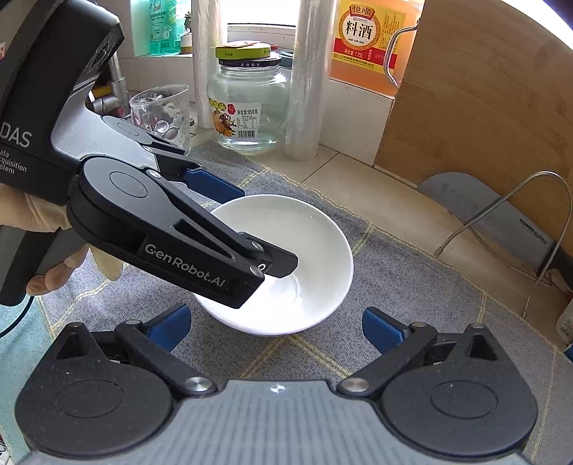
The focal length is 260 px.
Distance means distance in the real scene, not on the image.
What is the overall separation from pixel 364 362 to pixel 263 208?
0.467 ft

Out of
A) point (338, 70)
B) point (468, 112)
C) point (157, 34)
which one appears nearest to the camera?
point (468, 112)

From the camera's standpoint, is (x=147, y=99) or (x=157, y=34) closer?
(x=147, y=99)

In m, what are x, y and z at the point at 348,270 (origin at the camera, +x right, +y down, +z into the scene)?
(0.047, 0.017, 0.170)

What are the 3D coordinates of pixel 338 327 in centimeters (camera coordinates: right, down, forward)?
(4.8, 6.4, 19.8)

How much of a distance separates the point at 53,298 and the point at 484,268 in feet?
1.515

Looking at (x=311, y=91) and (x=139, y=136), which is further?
(x=311, y=91)

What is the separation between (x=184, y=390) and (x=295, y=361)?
0.142 m

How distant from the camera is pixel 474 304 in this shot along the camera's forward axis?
0.212m

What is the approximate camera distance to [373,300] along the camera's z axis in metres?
0.214

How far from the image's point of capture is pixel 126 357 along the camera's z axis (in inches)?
3.00

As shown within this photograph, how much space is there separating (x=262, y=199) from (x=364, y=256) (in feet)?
0.373

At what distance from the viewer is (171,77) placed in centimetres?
48.0

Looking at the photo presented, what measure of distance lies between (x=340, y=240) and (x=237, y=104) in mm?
220

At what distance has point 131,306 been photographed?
0.192 metres

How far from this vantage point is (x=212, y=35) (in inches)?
11.26

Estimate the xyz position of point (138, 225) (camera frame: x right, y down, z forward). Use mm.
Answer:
(-44, -6, 77)

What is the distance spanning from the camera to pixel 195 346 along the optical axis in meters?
0.180

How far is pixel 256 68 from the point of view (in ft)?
0.897

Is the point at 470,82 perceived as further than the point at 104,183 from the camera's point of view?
Yes

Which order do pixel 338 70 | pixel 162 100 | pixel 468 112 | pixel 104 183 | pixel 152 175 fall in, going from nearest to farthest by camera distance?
pixel 104 183, pixel 152 175, pixel 468 112, pixel 162 100, pixel 338 70

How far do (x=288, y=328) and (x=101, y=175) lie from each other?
119 millimetres

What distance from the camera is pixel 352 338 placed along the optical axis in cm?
19.2
